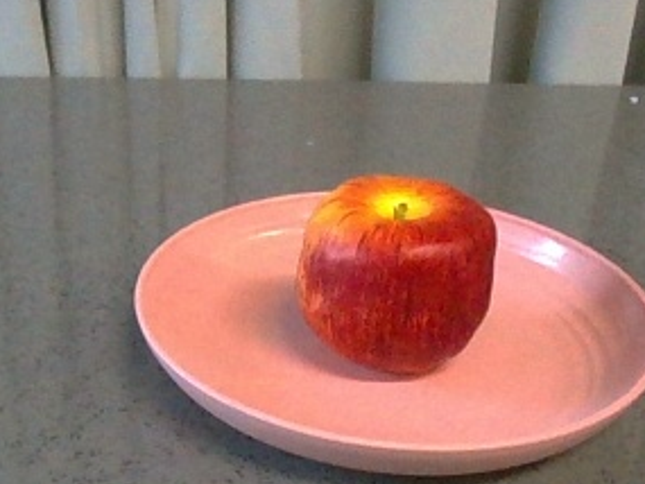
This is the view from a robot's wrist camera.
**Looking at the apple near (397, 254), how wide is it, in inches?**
It's about 2.6 in across.

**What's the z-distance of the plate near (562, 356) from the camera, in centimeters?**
I'd say 34.8 cm.

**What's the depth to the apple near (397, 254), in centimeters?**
29.8 cm or so.

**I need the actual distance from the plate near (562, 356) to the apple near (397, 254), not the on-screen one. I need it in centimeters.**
About 9.4 cm, straight-line.

